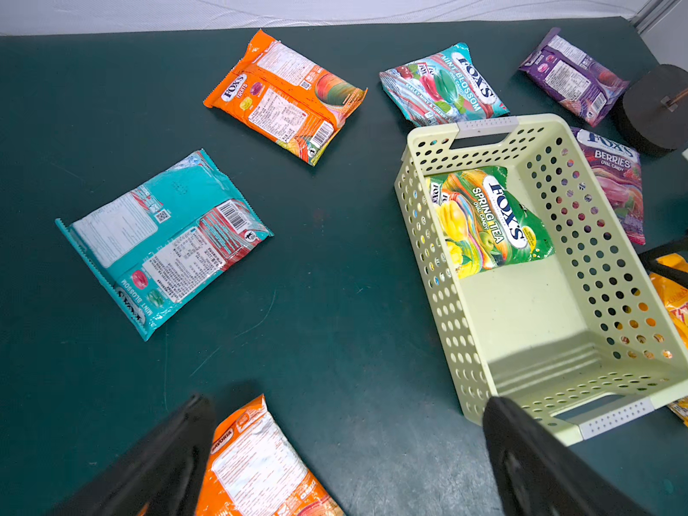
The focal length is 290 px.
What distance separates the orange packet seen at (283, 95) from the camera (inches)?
14.3 inches
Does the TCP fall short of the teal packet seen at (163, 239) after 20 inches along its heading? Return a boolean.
False
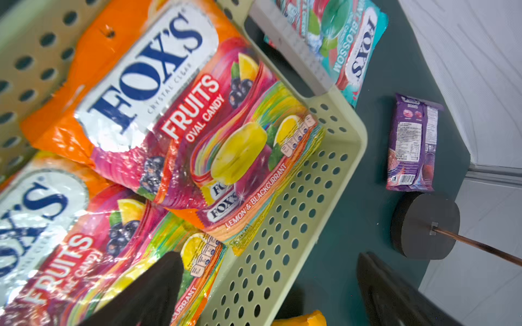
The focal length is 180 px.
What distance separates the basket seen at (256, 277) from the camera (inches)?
7.2 inches
